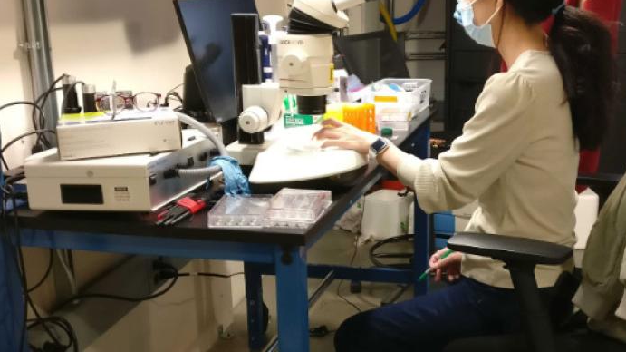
The physical width of the clear plastic tray near (x=297, y=207) comes out to 0.3 ft.
The true length of the clear plastic tray near (x=297, y=207), not its pixel size, is 0.4 ft.
Between the clear plastic tray near (x=297, y=207) and the white plastic container near (x=401, y=93), the one that lies farther from the camera is the white plastic container.
The depth of the black computer monitor near (x=213, y=47) is 7.3 ft.
